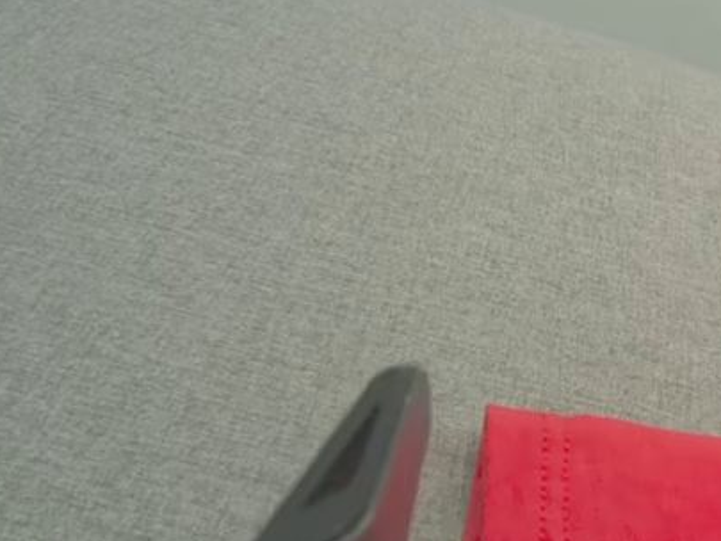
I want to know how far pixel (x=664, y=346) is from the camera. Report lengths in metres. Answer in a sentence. The estimated depth of pixel (x=664, y=346) from the camera is 0.232 m.
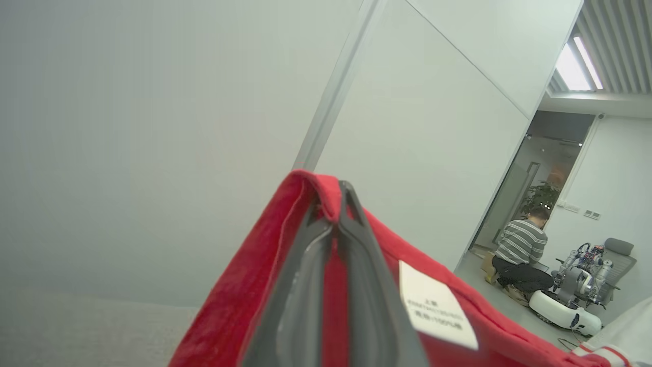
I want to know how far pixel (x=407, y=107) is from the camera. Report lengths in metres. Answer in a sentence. The estimated depth of pixel (x=407, y=107) from the camera is 0.720 m.
